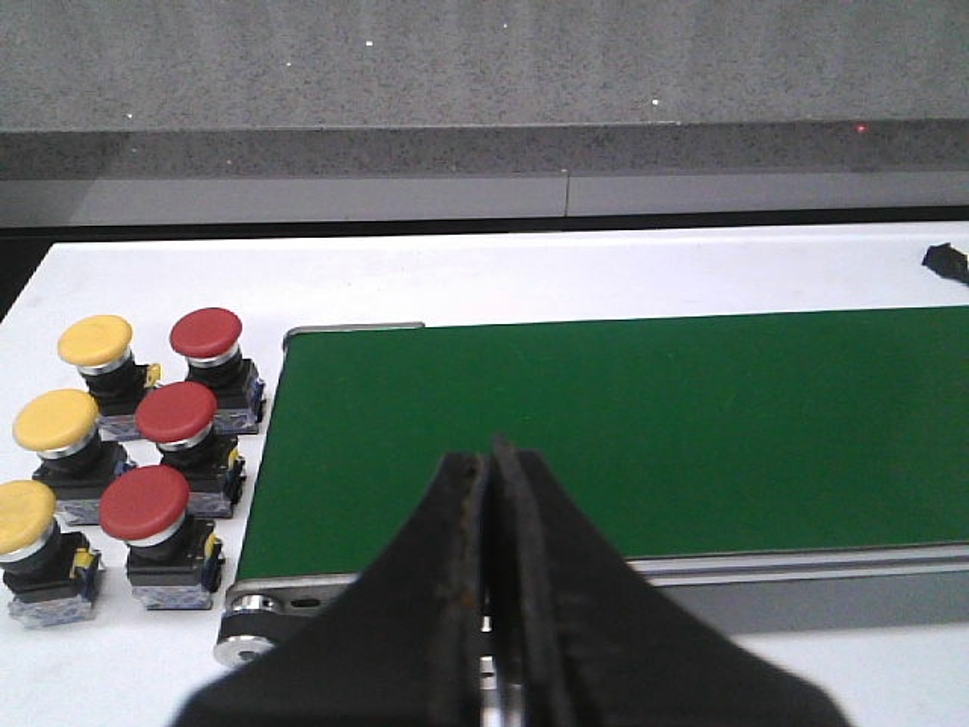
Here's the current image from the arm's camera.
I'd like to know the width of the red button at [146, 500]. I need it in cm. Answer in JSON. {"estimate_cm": 3.7}
